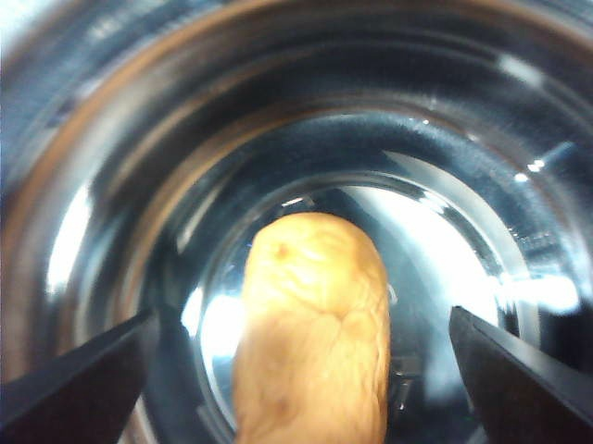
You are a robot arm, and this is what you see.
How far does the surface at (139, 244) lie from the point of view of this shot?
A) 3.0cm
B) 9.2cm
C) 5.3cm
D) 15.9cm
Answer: D)
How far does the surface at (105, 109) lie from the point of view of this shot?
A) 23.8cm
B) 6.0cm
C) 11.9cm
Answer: C)
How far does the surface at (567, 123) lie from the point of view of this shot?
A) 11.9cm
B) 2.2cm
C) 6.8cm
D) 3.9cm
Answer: A)
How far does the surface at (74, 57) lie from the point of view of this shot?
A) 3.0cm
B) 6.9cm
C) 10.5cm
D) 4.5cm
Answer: C)
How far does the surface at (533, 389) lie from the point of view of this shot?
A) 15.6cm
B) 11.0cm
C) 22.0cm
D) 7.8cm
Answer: D)
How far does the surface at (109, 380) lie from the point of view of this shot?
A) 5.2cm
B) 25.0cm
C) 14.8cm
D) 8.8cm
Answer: D)
